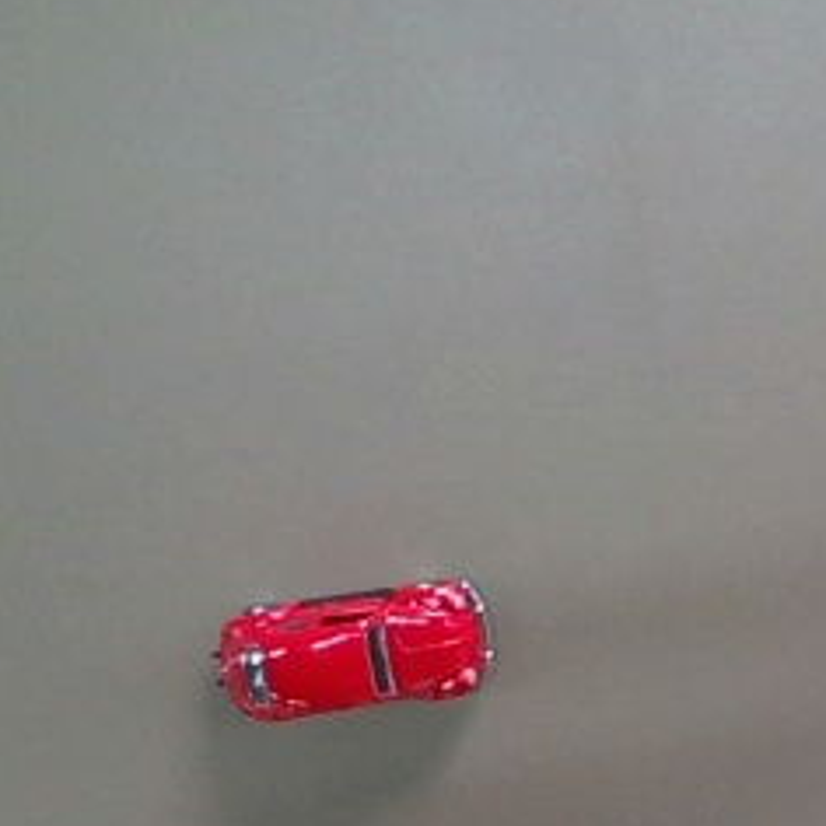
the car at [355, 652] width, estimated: 4.0 centimeters
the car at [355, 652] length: 9.7 centimeters
